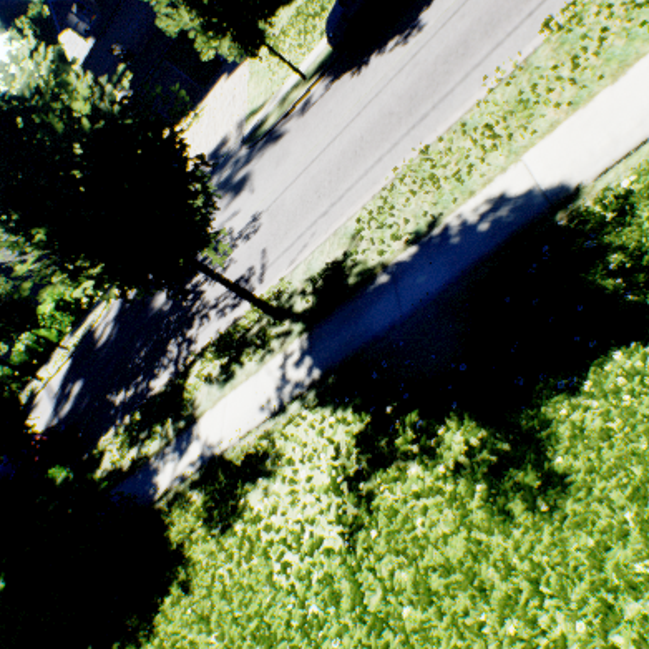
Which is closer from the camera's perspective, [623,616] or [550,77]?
[623,616]

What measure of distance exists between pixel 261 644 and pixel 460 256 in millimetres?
4615

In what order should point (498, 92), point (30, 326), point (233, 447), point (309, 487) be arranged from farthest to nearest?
point (30, 326) → point (233, 447) → point (498, 92) → point (309, 487)

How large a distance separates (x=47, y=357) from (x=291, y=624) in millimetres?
29404

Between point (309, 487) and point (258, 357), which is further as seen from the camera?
point (258, 357)

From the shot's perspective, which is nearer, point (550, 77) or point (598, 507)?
point (598, 507)

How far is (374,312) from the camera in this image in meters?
7.34

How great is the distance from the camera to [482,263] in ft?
20.0

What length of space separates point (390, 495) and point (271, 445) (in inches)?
105

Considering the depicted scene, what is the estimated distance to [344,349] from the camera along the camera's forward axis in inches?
295

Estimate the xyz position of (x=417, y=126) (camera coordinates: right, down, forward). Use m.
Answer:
(1.68, -3.62, 9.21)

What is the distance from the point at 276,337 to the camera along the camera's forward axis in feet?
30.5

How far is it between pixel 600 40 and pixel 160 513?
32.0 ft

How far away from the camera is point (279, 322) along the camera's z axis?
30.9 ft

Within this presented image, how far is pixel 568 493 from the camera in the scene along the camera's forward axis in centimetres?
397

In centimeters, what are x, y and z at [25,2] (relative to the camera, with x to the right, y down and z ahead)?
(-3483, -3750, 5659)

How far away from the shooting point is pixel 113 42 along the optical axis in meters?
31.7

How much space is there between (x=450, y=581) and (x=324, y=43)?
17.8 m

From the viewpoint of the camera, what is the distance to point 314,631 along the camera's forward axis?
207 inches

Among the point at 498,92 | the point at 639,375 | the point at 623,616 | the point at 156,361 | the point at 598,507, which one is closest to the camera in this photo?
the point at 623,616

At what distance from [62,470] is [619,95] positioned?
9870mm

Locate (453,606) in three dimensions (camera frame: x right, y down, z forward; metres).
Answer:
(0.94, 2.00, 4.22)

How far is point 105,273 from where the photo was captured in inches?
308
